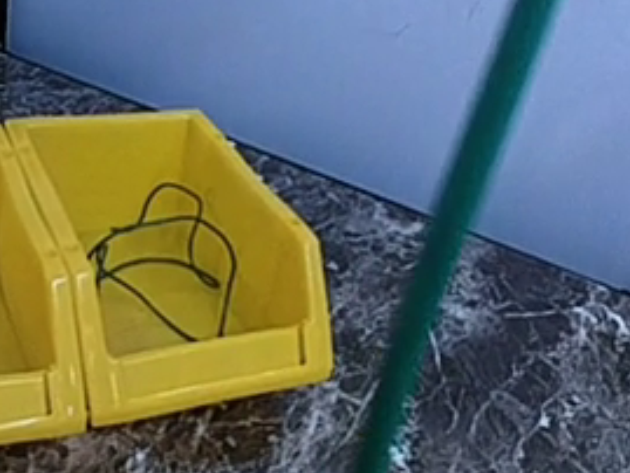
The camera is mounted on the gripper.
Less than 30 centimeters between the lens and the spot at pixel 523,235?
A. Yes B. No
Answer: B
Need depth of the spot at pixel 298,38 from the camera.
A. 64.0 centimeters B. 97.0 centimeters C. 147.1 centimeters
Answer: A
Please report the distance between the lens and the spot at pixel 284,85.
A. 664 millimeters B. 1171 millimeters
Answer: A
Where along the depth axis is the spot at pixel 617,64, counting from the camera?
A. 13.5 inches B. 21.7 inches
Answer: B
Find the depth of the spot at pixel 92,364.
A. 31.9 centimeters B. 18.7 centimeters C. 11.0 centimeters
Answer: A
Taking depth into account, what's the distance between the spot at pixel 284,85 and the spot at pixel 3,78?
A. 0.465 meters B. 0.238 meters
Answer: B
